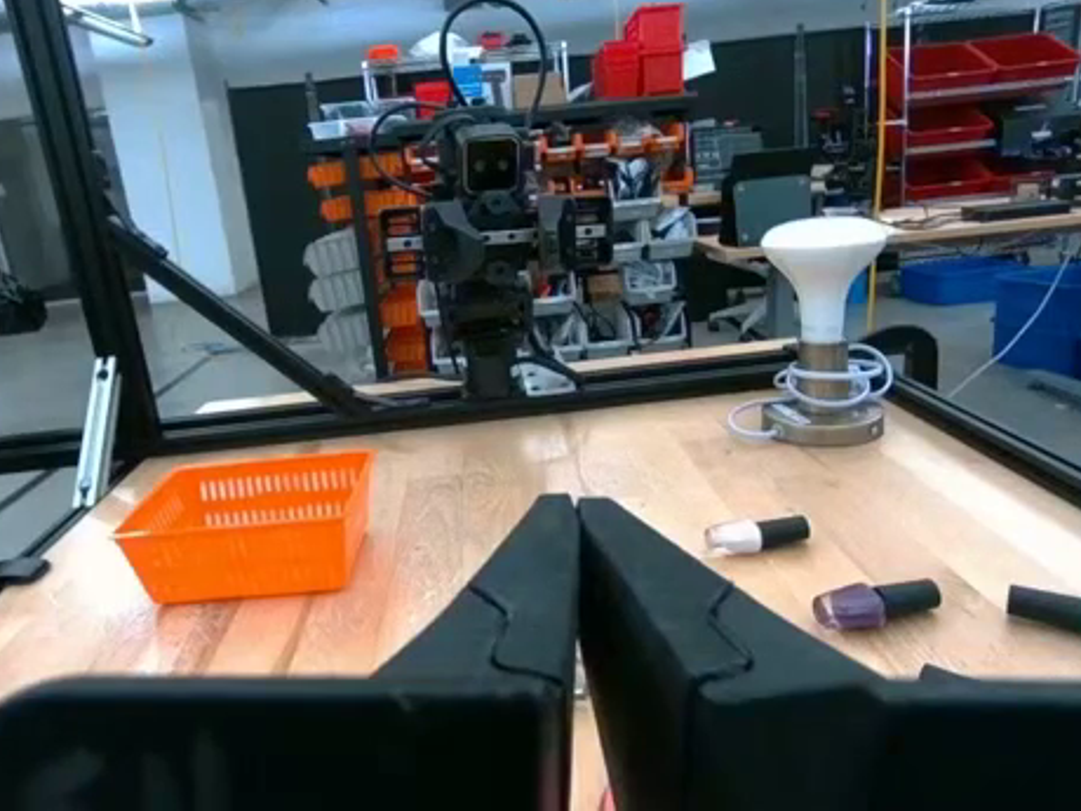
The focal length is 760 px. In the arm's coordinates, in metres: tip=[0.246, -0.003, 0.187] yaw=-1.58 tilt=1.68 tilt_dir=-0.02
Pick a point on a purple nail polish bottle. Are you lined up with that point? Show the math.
Purple nail polish bottle: pixel (858, 607)
Where the gripper would land if it went straight down: below the image
Gap right in the image ≈ 0.153 m
Gap up in the image ≈ 0.240 m
Image right, in the arm's axes = (cos(yaw), sin(yaw)) = (cos(-1.58), sin(-1.58)) = (-0.009, -1.000)
Image up, in the arm's axes = (-sin(yaw), cos(yaw)) = (1.000, -0.009)
Move = gap right · image right + gap up · image up = 0.153 · (-0.009, -1.000) + 0.240 · (1.000, -0.009) = (0.239, -0.155) m
Goal = tip + move = (0.246, -0.003) + (0.239, -0.155) = (0.485, -0.158) m
Length of the move = √(0.239² + (-0.155)²) = 0.285 m
Lined up (within 0.02 m)? 0.285 ≥ 0.02, so no
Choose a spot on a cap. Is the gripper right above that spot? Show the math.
Cap: pixel (1046, 607)
Where the gripper would land if it went straight down: below the image
Gap right in the image ≈ 0.240 m
Gap up in the image ≈ 0.228 m
Image right, in the arm's axes = (cos(yaw), sin(yaw)) = (cos(-1.58), sin(-1.58)) = (-0.009, -1.000)
Image up, in the arm's axes = (-sin(yaw), cos(yaw)) = (1.000, -0.009)
Move = gap right · image right + gap up · image up = 0.240 · (-0.009, -1.000) + 0.228 · (1.000, -0.009) = (0.226, -0.242) m
Goal = tip + move = (0.246, -0.003) + (0.226, -0.242) = (0.472, -0.245) m
Length of the move = √(0.226² + (-0.242)²) = 0.331 m
Lined up (within 0.02 m)? 0.331 ≥ 0.02, so no
